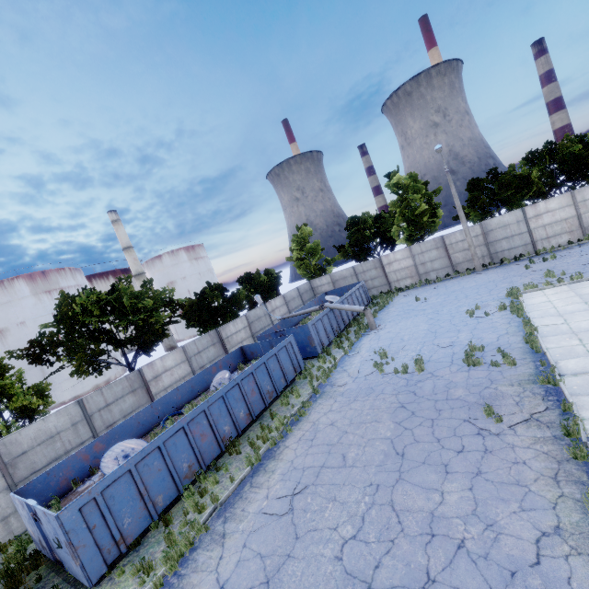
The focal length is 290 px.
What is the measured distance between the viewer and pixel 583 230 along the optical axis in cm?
2138

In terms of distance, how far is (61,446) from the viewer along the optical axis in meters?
13.0

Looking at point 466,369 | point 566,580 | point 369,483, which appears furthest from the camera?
point 466,369

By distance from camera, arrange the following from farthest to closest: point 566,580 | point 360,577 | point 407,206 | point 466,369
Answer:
1. point 407,206
2. point 466,369
3. point 360,577
4. point 566,580

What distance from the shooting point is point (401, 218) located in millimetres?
28891

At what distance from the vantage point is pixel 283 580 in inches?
238

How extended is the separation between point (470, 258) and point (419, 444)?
21.9 m

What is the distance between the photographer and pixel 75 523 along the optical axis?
7527 mm

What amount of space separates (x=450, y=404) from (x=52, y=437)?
1610 centimetres

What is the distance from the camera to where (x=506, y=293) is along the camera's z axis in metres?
16.4

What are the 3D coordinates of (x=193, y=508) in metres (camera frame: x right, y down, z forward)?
(-3.09, 6.55, 9.02)

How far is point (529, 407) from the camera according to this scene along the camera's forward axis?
26.4 feet

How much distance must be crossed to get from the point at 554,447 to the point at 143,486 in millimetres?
10961

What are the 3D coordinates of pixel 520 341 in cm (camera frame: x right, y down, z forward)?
(880, 185, 1147)

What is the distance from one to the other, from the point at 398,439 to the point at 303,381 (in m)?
7.50

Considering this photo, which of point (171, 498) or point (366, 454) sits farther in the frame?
point (171, 498)

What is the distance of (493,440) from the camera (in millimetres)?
7449

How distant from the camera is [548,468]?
6.22 m

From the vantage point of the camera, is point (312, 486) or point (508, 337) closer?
point (312, 486)

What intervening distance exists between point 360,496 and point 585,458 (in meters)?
4.82

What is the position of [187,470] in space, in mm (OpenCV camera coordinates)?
(-3703, 6087, 10172)

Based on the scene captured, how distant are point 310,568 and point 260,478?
11.9 ft

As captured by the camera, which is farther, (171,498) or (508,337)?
(508,337)
